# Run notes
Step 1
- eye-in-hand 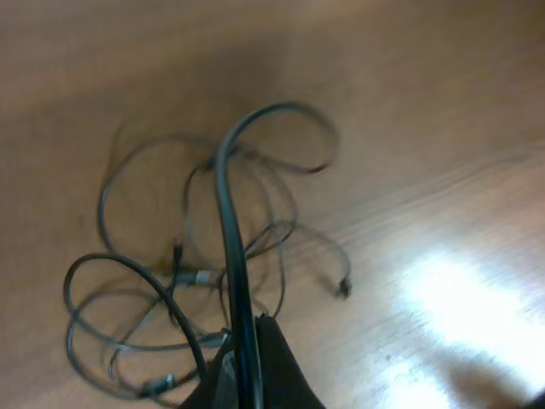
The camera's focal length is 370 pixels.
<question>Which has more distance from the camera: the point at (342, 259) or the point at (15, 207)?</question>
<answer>The point at (342, 259).</answer>
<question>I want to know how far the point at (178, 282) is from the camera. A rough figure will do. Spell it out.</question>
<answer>Sixteen inches.</answer>
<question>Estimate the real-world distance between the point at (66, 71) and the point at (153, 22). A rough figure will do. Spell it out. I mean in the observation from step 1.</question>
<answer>Four inches.</answer>
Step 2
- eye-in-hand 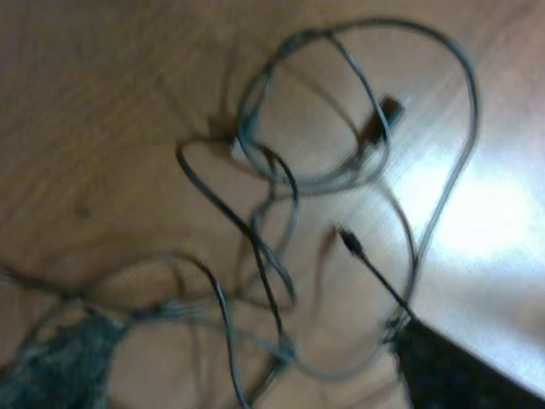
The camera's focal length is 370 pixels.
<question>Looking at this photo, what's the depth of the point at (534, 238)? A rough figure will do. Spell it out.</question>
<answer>Thirteen inches.</answer>
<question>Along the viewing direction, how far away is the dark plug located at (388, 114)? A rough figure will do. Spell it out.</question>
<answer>Eleven inches.</answer>
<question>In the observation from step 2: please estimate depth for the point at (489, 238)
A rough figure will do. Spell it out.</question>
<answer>Twelve inches.</answer>
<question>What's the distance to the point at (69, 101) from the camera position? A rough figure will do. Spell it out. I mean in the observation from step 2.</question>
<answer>Eight inches.</answer>
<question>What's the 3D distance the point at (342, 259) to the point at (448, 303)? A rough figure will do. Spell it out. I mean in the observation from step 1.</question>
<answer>Six inches.</answer>
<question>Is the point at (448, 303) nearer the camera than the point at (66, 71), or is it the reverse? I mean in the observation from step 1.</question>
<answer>The point at (66, 71).</answer>
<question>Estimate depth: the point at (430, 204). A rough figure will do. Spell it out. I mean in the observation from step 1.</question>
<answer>Nineteen inches.</answer>
